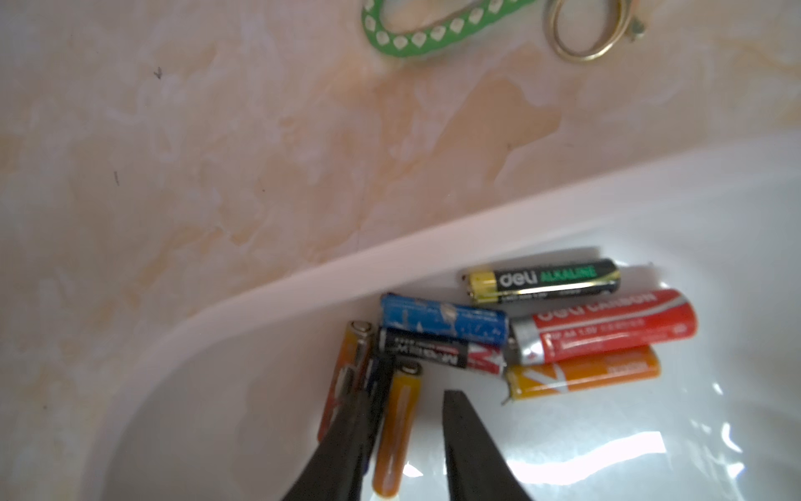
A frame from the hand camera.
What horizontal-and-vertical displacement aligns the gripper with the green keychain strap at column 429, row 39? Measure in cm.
Adjust 0.9 cm to the right and 10.4 cm up.
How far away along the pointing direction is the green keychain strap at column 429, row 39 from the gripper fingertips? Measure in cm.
Around 5.4 cm to go.
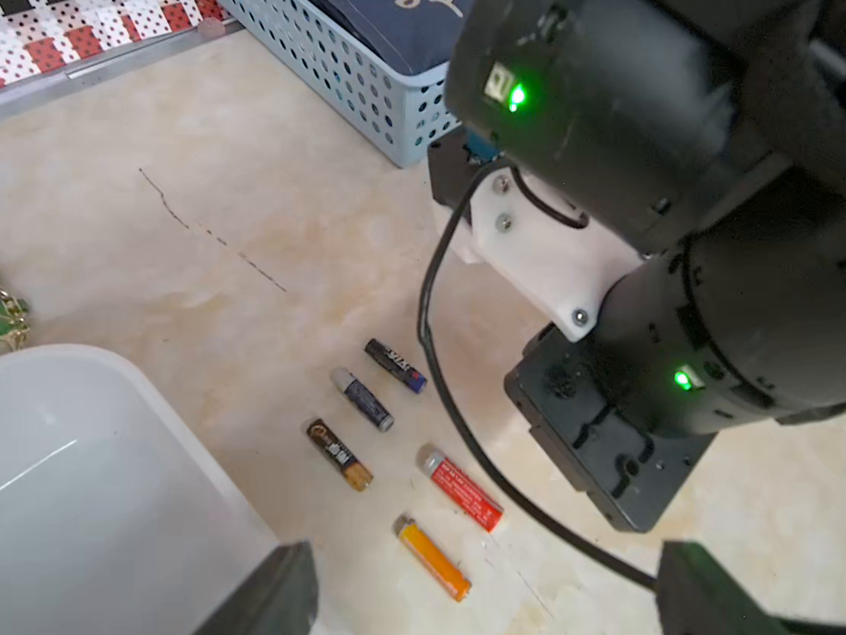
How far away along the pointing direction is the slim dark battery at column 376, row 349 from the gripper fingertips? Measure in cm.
Around 19.8 cm to go.
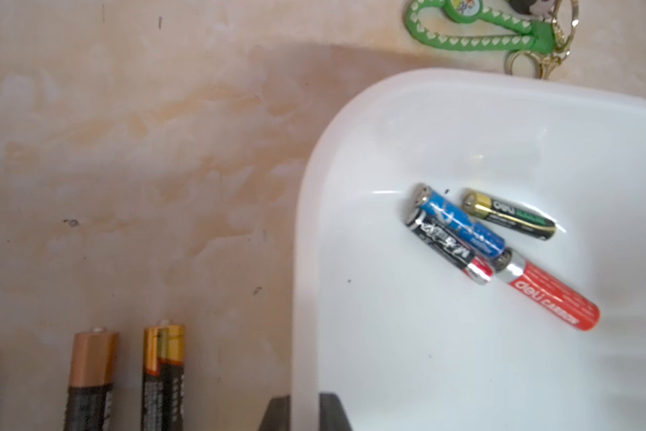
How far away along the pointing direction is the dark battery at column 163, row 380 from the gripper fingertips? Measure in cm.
Around 2.1 cm to go.
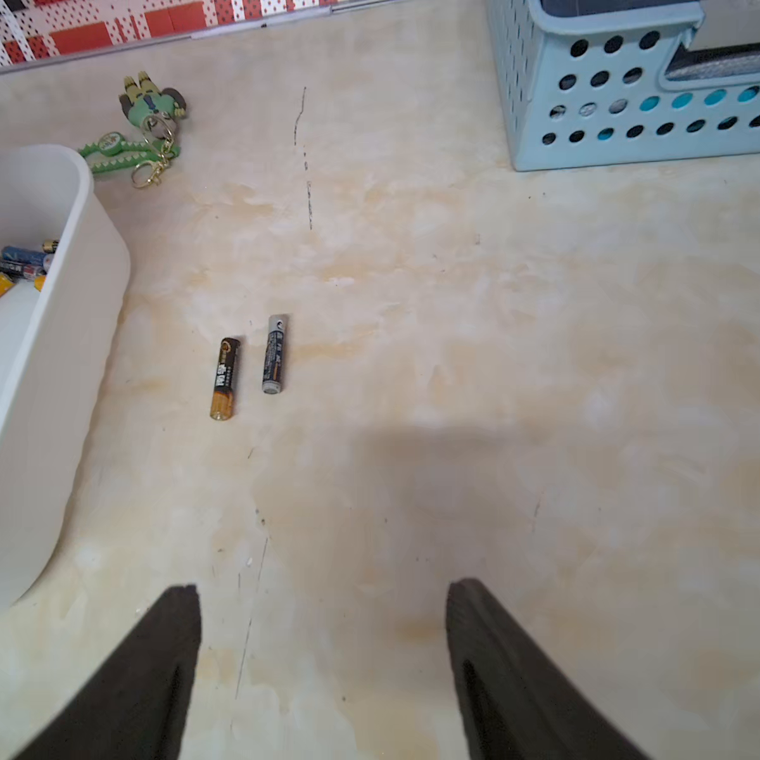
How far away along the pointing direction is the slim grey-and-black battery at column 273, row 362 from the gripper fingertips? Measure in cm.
Around 14.6 cm to go.
